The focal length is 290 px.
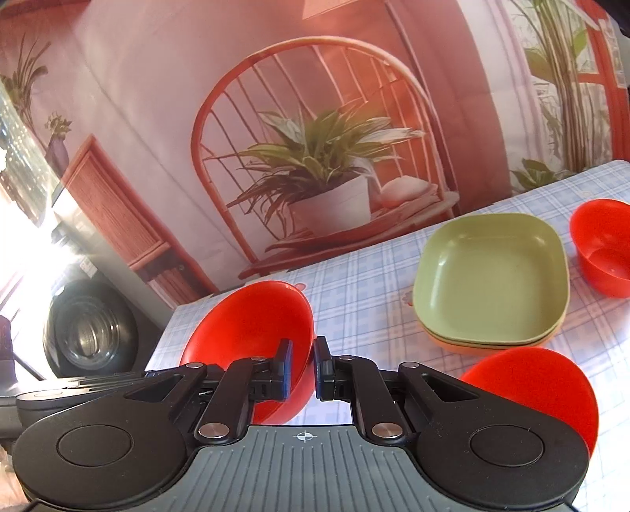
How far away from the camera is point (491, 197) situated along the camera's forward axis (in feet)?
1.502

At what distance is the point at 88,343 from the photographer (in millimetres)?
1086

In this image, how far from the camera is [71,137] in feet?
1.405

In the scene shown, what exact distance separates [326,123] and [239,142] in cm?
14.4

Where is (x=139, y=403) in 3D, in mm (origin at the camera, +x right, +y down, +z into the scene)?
(-41, 33, 61)

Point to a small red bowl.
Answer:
[603, 248]

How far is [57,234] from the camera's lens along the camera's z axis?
1.060 m

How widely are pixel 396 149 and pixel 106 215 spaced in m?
0.614

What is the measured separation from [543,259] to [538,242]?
0.019 metres

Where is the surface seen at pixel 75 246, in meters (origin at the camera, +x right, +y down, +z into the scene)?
(-1.084, -0.132, 1.108)

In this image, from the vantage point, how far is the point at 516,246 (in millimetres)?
241

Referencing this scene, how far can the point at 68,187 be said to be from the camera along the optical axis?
51.4cm

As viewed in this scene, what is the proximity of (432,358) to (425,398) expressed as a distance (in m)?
0.209

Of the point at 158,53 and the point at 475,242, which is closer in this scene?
the point at 475,242

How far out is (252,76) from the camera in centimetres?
36.5

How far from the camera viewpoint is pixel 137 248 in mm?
613

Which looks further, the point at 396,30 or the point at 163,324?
the point at 163,324

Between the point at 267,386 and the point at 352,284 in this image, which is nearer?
the point at 267,386
